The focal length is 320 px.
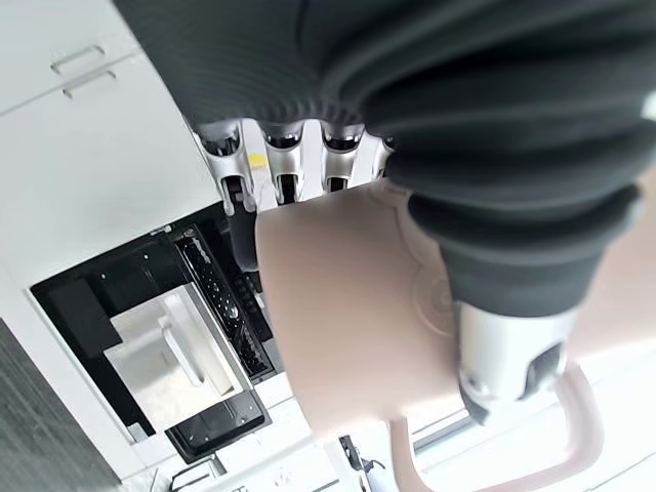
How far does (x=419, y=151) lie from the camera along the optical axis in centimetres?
6.2

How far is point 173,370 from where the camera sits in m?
0.759

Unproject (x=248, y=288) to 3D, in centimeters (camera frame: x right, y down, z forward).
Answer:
(-26.6, 6.9, 99.3)

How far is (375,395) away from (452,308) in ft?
0.121

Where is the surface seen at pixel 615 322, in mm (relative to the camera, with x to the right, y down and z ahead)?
(86, 17, 97)

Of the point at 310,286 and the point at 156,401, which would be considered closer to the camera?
the point at 310,286

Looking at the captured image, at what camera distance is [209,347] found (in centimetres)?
76.2

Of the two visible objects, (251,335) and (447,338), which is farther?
(251,335)

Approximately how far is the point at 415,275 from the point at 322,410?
51mm

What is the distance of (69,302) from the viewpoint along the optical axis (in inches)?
27.63

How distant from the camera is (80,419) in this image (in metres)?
1.003

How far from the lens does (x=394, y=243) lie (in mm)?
99

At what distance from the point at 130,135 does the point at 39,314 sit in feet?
1.910

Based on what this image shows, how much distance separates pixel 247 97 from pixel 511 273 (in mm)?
67

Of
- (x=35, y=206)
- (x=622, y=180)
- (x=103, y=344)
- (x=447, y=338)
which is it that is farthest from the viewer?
(x=35, y=206)

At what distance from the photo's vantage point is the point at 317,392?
100 millimetres

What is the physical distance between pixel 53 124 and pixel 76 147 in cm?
7.2

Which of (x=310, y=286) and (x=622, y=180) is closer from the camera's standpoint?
(x=622, y=180)

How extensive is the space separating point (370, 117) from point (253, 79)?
2.5cm

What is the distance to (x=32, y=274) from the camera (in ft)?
2.949

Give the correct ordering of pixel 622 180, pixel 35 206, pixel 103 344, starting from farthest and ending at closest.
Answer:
pixel 35 206 > pixel 103 344 > pixel 622 180

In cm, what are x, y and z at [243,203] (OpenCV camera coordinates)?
(-3.6, -2.5, 12.7)

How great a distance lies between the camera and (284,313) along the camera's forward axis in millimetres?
100
